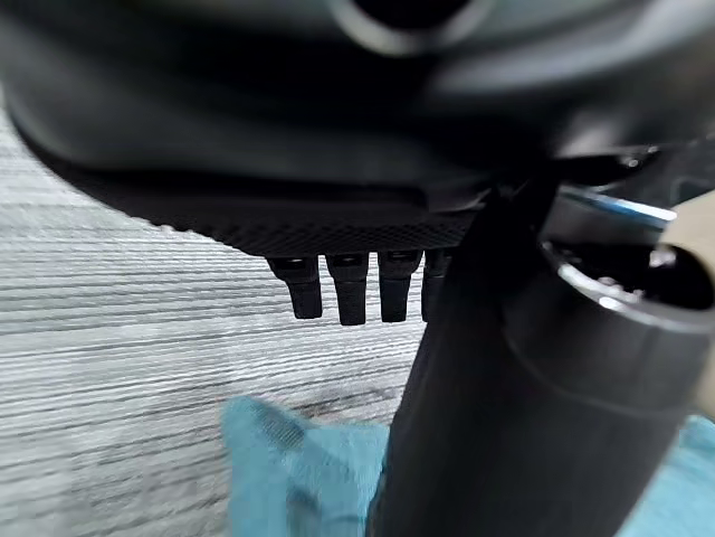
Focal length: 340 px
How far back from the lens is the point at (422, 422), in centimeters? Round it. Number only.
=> 7
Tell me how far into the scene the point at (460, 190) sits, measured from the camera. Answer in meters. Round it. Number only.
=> 0.06
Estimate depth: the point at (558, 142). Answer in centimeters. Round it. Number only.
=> 5
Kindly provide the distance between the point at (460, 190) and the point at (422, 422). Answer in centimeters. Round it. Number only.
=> 4
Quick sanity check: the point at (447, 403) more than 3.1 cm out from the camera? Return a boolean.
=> True
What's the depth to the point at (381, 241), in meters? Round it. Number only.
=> 0.08
